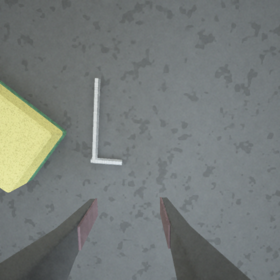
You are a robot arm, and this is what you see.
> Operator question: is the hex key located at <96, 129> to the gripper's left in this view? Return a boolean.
true
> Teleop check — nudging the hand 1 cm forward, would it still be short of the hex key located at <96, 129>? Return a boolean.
true
